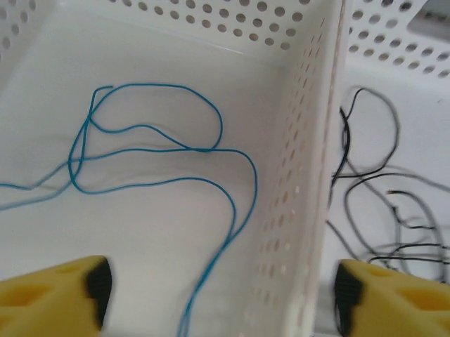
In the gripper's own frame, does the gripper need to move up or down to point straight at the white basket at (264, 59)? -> up
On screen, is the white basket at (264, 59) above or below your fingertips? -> Above.
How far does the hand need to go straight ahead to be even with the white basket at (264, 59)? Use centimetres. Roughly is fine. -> 21
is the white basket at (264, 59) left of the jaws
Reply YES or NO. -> NO.
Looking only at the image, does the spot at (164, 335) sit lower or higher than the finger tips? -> Lower.
